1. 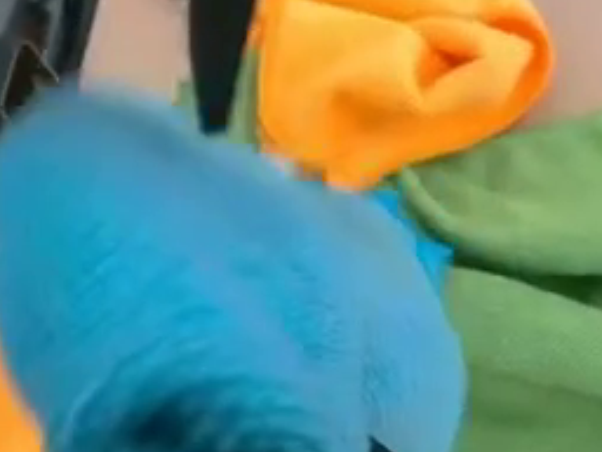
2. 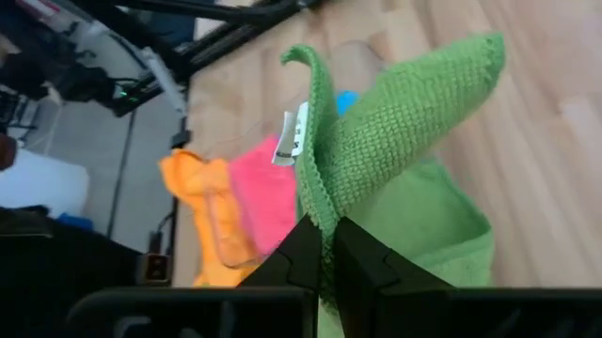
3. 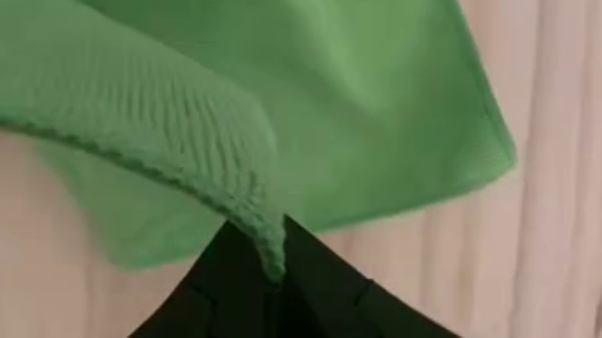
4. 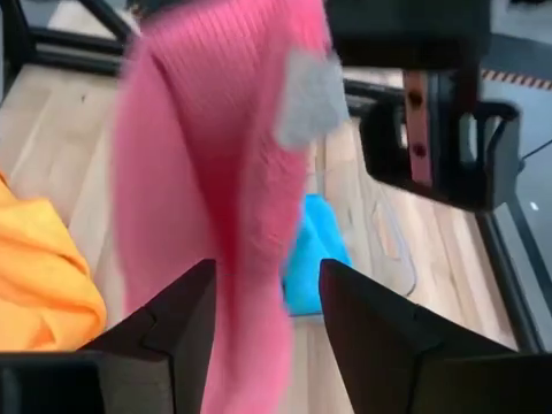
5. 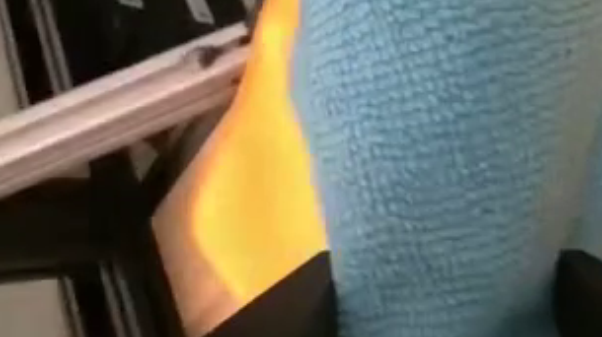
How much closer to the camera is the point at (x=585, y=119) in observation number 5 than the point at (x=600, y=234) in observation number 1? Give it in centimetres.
17.8
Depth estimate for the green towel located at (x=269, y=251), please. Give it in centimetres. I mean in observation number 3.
8.7
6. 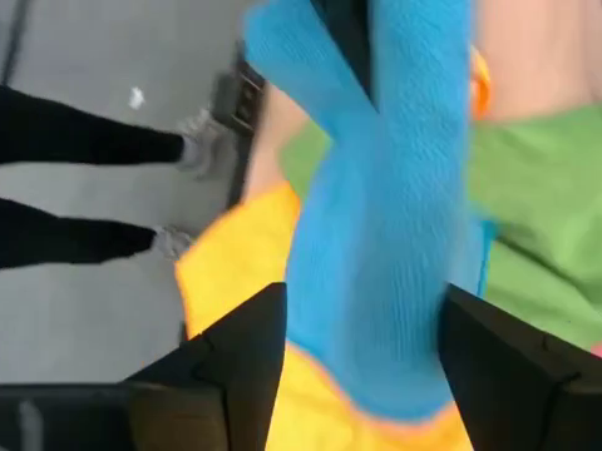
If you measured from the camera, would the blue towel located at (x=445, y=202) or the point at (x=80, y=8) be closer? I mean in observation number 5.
blue towel located at (x=445, y=202)
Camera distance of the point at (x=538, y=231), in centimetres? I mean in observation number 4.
184.2
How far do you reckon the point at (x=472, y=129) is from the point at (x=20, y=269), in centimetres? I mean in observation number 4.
42.0
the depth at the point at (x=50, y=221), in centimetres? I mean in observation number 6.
101.6
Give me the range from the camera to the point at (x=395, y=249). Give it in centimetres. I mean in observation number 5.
9.0
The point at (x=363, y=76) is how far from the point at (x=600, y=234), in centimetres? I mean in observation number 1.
10.2
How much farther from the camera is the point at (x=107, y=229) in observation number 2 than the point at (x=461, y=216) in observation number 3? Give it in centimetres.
191.3
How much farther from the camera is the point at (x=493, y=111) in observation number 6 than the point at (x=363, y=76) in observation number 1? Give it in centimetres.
4.9
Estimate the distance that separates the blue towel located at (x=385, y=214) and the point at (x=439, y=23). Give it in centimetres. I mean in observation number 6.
4.6
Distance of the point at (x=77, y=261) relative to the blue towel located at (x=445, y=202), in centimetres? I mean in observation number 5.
24.2
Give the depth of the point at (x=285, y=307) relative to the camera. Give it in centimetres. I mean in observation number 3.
8.5
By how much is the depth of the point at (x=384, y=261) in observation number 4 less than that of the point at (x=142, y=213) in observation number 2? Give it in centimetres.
152.0
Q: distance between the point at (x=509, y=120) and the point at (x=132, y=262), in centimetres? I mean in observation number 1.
27.0
